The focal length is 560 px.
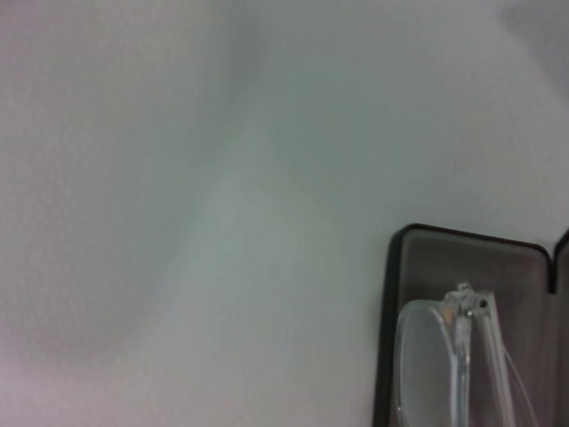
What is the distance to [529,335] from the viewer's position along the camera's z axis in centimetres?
27.3

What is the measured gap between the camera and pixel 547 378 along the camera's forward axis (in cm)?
27.0

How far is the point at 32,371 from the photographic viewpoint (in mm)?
228

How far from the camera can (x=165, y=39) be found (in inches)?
10.58

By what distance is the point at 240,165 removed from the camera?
0.863ft

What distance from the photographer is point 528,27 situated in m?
0.309

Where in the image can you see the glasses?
[432,365]

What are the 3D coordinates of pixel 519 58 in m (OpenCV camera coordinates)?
(0.126, -0.083, 0.304)

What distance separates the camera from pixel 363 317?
258mm

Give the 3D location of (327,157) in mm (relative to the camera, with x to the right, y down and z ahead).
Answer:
(21, -27, 272)

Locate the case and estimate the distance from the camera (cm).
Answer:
(424, 257), 27.1 cm

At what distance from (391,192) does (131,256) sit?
4.94 inches

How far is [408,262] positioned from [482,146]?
0.074 meters

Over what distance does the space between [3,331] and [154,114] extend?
0.111 m

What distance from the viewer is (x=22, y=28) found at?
0.257 m

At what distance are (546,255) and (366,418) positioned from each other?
0.403ft
